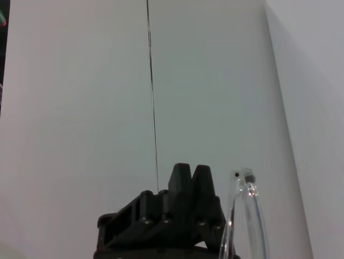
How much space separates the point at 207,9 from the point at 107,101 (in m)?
0.419

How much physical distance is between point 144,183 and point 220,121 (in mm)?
259

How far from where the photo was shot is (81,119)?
830 millimetres

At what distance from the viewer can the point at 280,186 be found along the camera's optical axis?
32.71 inches

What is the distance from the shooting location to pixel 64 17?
0.915 meters

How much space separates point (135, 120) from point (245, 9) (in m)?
0.492

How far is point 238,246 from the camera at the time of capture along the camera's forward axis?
0.768 m

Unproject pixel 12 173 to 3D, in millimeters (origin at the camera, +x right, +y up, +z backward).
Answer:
(-382, -101, -770)

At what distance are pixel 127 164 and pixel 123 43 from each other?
344 millimetres

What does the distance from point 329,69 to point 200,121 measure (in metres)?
0.328

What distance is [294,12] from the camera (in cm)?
82.2

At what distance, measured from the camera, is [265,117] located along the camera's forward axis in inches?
35.04

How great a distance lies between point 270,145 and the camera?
2.836 ft

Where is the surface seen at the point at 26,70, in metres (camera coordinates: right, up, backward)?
(-0.388, 0.154, -0.853)

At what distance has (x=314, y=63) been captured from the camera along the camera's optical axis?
2.435 feet

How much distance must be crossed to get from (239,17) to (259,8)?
2.94 inches

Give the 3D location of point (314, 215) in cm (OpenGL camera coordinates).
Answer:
(32.1, -19.6, -75.8)

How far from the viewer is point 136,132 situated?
0.836 meters
